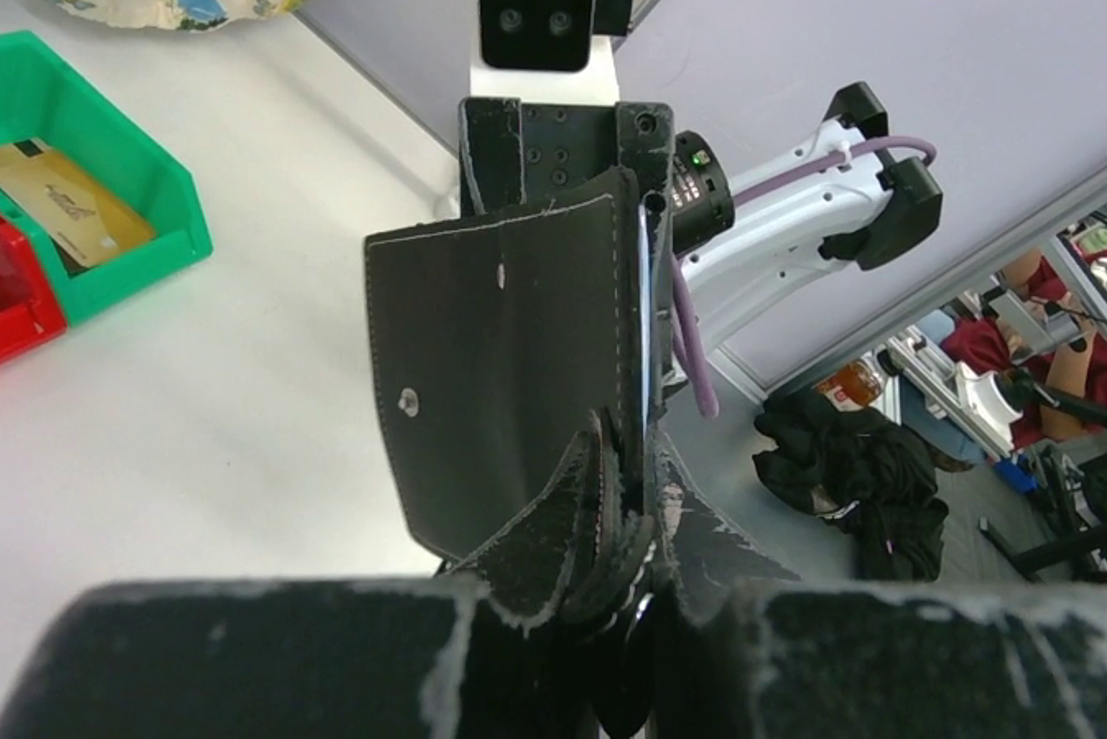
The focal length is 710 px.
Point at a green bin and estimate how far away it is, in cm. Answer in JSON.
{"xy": [7, 96], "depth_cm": 49.4}
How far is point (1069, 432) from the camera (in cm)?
161.2
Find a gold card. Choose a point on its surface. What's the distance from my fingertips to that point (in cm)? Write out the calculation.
Where the fingertips would meet: at (622, 435), depth ≈ 14.9 cm
Gold card: at (89, 221), depth ≈ 51.0 cm
Ahead = object depth − fingertip depth = 51.0 − 14.9 = 36.1 cm
Right of the fingertips ≈ -39.1 cm
Down from the fingertips ≈ -10.9 cm
Distance = √(ahead² + right² + down²) = √(36.1² + (-39.1)² + (-10.9)²) = 54.3 cm
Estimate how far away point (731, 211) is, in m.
0.36
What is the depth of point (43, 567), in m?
0.40
